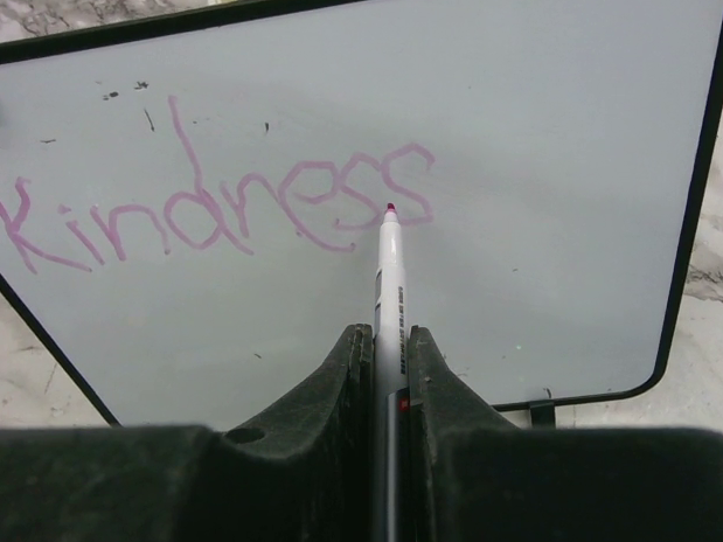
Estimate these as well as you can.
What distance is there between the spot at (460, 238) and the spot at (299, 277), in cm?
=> 7.1 centimeters
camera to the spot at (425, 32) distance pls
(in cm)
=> 15.8 centimeters
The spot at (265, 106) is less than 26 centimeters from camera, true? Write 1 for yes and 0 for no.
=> 1
